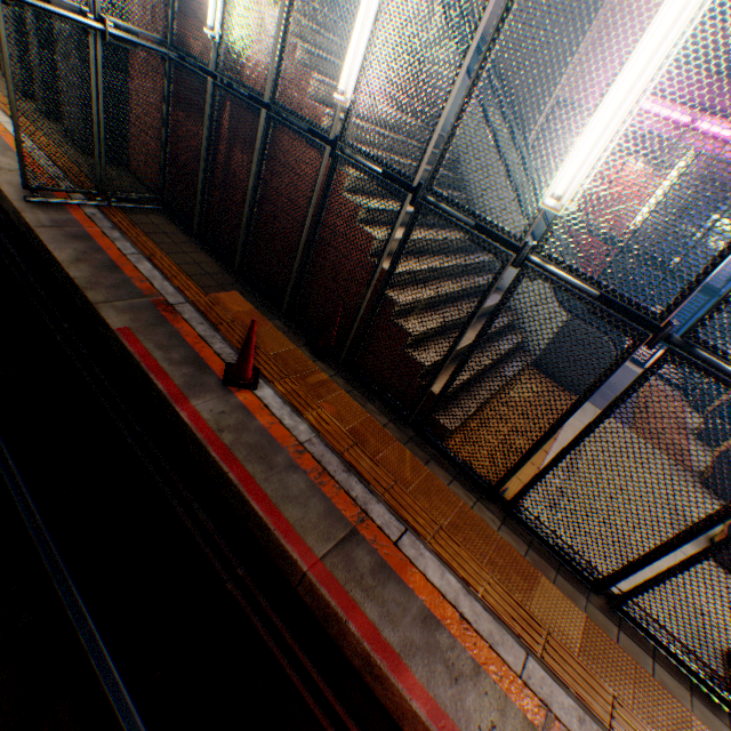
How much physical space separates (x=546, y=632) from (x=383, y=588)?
5.26 feet

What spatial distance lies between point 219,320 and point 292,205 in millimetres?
1864

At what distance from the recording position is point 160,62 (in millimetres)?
5891

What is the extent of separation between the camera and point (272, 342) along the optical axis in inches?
203

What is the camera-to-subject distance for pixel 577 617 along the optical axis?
3557 millimetres

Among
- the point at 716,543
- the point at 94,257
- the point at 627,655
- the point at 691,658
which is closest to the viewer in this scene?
the point at 716,543

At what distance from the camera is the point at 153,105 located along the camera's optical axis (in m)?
6.18

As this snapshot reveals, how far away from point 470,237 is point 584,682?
4074 mm

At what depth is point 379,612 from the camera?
2.95m

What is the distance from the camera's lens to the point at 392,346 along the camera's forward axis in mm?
4867

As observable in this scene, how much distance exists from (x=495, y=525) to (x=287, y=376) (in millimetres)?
3019

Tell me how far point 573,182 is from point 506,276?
190 inches

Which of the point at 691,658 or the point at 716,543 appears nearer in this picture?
the point at 716,543

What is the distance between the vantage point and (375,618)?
2.91m

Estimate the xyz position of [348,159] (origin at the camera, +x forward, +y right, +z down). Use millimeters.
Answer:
(4227, -192, -2384)

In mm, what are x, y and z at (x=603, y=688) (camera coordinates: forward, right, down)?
(3119, 2032, 2754)

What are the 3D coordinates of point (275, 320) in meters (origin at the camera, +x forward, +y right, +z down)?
(5.61, -1.38, -0.69)

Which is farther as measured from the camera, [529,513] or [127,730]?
[529,513]

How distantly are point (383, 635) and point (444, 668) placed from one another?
20.9 inches

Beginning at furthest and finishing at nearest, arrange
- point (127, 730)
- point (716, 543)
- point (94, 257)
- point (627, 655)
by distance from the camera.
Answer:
point (94, 257) → point (627, 655) → point (716, 543) → point (127, 730)

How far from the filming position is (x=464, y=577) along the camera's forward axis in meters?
3.43

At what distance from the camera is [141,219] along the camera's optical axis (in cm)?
649

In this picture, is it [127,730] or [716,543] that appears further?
[716,543]
